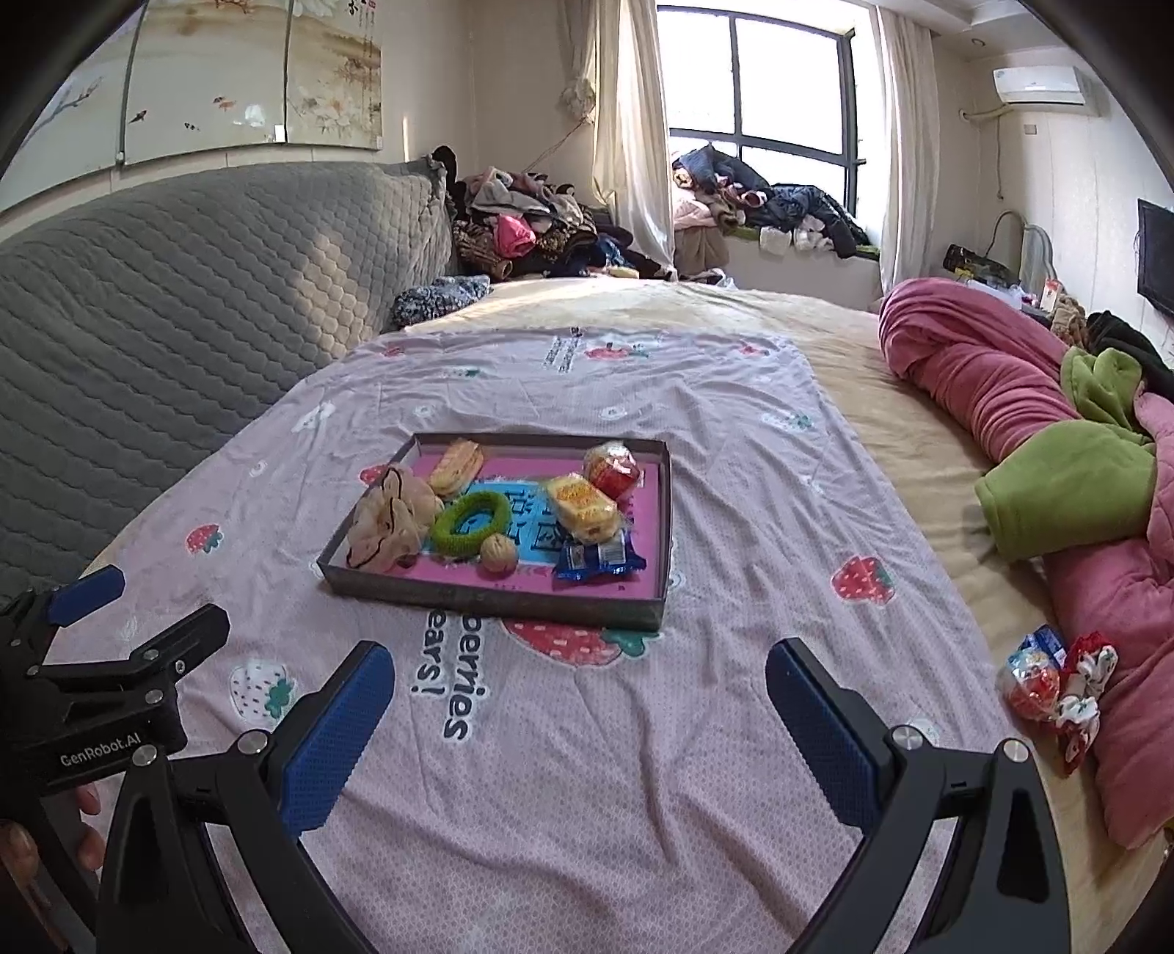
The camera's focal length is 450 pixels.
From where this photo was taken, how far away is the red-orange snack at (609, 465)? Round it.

about 0.42 m

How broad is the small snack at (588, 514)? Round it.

about 0.04 m

